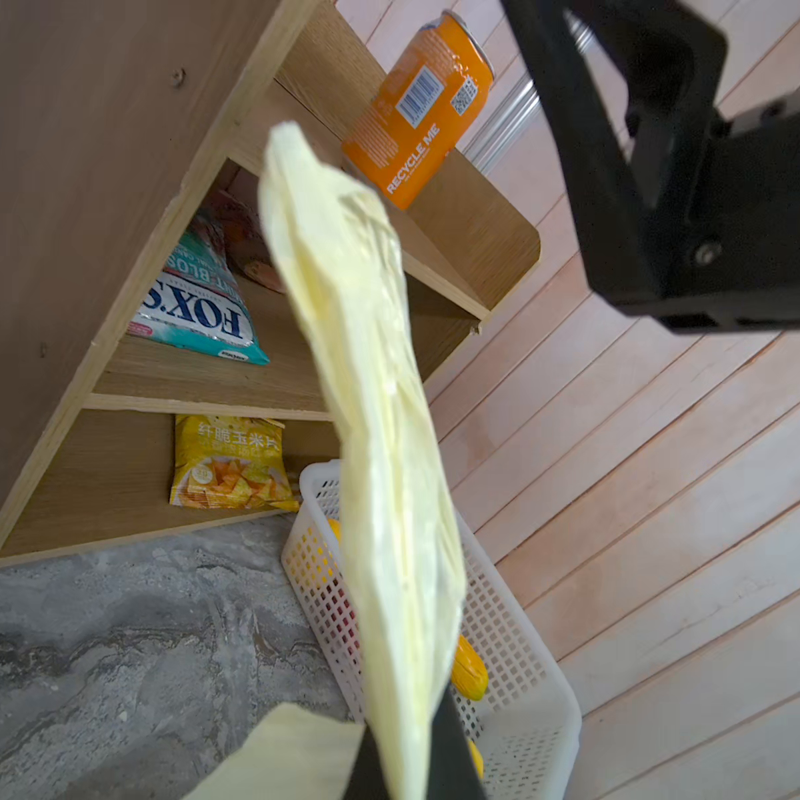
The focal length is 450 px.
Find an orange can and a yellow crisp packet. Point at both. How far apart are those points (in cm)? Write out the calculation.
Orange can: at (426, 107), depth ≈ 30.7 cm
Yellow crisp packet: at (231, 473), depth ≈ 45.9 cm
Offset in the image plane ≈ 32.0 cm
Depth offset = 45.9 − 30.7 = 15.2 cm
Distance = √(offset in the image plane² + depth offset²) = √(32.0² + 15.2²) = 35.4 cm
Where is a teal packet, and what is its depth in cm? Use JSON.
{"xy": [195, 315], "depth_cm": 30.6}
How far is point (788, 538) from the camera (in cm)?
49.3
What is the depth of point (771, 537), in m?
0.50
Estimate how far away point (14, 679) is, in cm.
27.9
